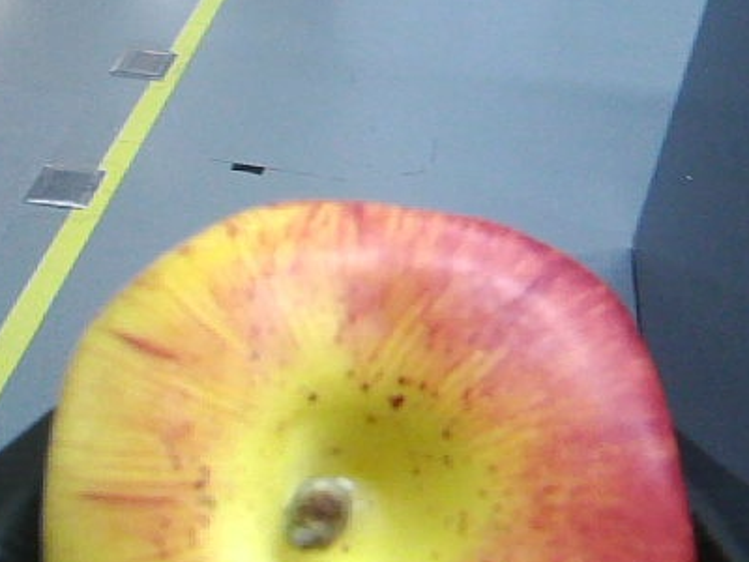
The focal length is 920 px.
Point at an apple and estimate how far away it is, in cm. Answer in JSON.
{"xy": [366, 465], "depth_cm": 9.0}
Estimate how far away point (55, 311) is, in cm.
149.7
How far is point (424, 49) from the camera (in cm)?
215.3
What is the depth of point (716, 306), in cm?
112.7
